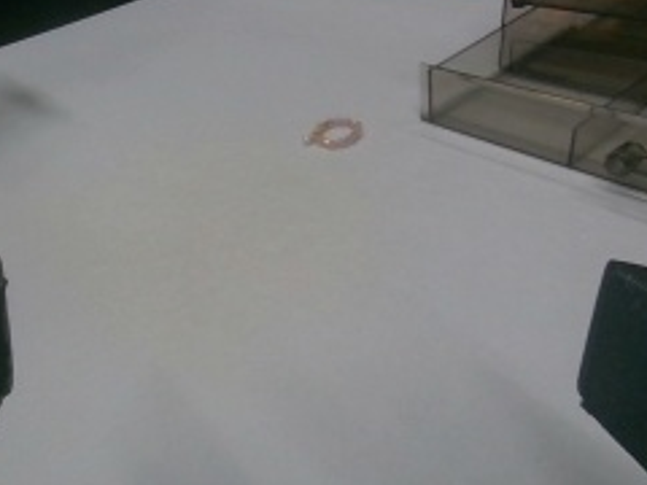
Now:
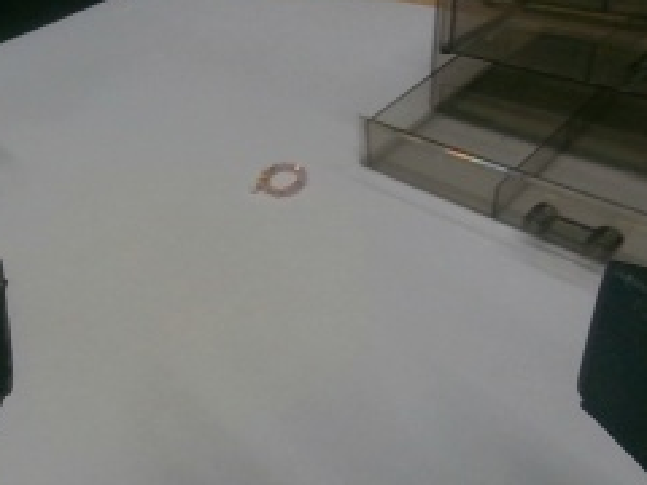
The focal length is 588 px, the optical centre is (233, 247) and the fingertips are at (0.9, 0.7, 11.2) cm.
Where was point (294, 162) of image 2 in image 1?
[351, 117]
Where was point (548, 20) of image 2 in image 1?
out of view
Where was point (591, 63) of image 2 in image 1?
out of view
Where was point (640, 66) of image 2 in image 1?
out of view
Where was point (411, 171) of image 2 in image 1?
[476, 125]
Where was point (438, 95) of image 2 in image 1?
[507, 54]
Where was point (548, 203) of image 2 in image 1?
[636, 142]
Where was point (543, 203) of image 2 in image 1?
[629, 142]
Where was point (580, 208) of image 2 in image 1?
out of view
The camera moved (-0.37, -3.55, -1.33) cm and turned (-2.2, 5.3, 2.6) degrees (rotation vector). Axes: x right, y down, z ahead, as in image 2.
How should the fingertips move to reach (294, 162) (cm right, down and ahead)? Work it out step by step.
In image 1: (351, 117)
Lens distortion: small
With the camera's turn undone = (351, 117) rotated by (2.2, -5.3, -2.6) degrees = (290, 91)
Disparity in y = 91 − 162 = -71 px
Pixels from centre = 91 − 247 = -156 px
Depth = (focal length × move down − pixels from centre × move ahead) / disparity = (588 × (-3.55) − (-156) × (-1.33)) / (-71) = (-2087.4 − 207.48) / (-71) = -2294.88 / (-71) = 32.3 cm
Right of the camera = (x − centre x) × depth / focal length = (294 − 233) × 32.3 / 588 = 3.4 cm
Down from the camera = (y − centre y) × depth / focal length = (162 − 247) × 32.3 / 588 = -4.7 cm
From the fingertips = (right, down, depth) − fingertips = (3.4, -4.7, 32.3) − (0.9, 0.7, 11.2) = (2.5, -5.4, 21.1) cm
Between the fingers? no
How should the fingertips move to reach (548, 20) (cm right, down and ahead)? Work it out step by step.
In image 1: out of view, so can't triangulate
Depth by eye ≈ 27.1 cm
Right of the camera ≈ 14.7 cm
Down from the camera ≈ -10.6 cm
From the fingertips = (right, down, depth) − fingertips = (14.7, -10.6, 27.1) − (0.9, 0.7, 11.2) = (13.8, -11.3, 15.9) cm
Between the fingers? no
